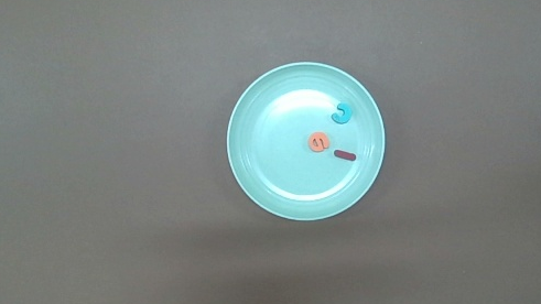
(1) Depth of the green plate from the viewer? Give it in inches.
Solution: approximately 22.1 inches
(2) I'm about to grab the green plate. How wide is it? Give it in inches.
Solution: approximately 7.7 inches
